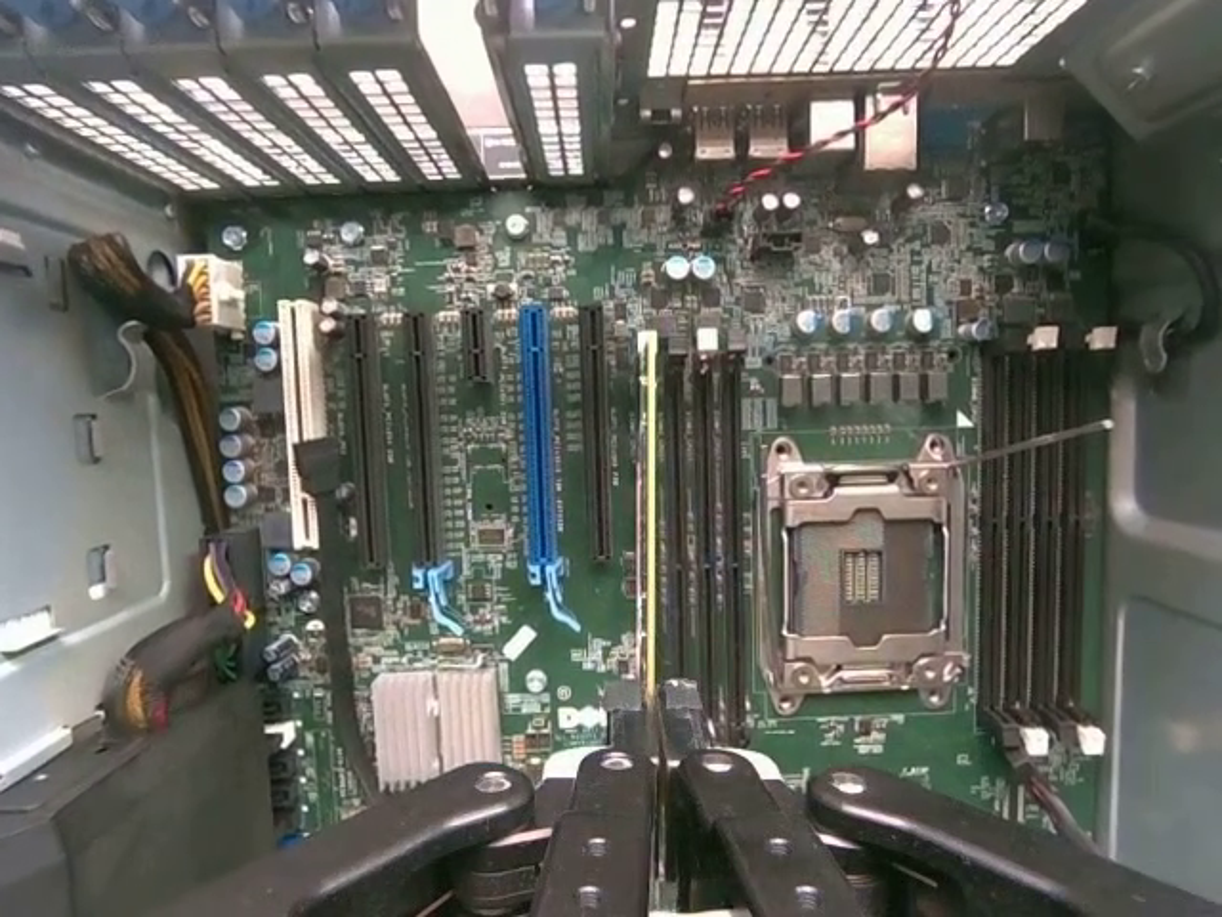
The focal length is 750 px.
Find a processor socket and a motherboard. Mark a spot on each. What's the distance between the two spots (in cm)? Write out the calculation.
Processor socket: pixel (860, 572), depth ≈ 27.5 cm
Motherboard: pixel (478, 289), depth ≈ 26.9 cm
Difference across the image ≈ 17.2 cm
Depth difference = 27.5 − 26.9 = 0.6 cm
Total distance = √(difference across the image² + depth difference²) = √(17.2² + 0.6²) = 17.2 cm
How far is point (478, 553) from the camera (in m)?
0.28
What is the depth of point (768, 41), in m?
0.21
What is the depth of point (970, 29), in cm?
20.5
